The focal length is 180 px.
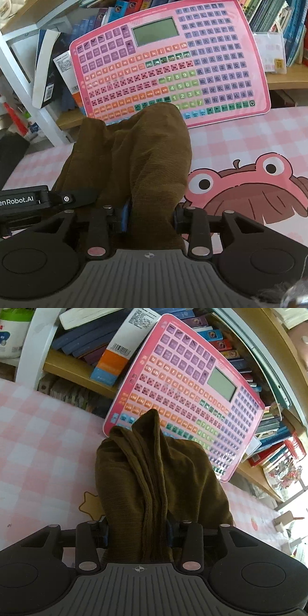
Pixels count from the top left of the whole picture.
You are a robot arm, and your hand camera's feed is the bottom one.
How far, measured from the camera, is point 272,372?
0.256 m

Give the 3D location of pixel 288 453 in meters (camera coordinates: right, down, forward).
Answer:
(0.526, -0.041, 0.542)

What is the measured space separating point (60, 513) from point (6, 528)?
0.055 metres

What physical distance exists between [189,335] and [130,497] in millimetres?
251

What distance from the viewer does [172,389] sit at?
9.82 inches

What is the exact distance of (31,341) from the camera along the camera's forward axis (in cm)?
15.9

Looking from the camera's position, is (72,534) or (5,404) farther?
(5,404)

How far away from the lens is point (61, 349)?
0.839 feet

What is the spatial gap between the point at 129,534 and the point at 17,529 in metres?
0.097

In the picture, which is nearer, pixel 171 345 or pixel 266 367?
pixel 171 345

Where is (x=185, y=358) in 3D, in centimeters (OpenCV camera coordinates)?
(4.9, -15.7, 23.3)

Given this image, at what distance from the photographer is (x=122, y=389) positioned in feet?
0.726

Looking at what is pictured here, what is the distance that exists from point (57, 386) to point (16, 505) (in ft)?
0.828

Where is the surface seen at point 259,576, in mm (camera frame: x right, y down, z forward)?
(40, 41, 46)

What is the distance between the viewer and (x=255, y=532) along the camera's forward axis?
36.3cm

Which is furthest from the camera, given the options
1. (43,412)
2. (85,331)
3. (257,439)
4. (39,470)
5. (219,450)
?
(257,439)

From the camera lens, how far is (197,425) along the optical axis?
0.293 m

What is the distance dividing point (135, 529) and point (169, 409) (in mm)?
197

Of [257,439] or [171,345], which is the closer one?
[171,345]

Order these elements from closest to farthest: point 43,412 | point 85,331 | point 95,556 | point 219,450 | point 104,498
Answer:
point 95,556 < point 104,498 < point 43,412 < point 85,331 < point 219,450

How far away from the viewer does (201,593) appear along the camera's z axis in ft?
0.142

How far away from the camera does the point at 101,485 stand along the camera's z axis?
127mm
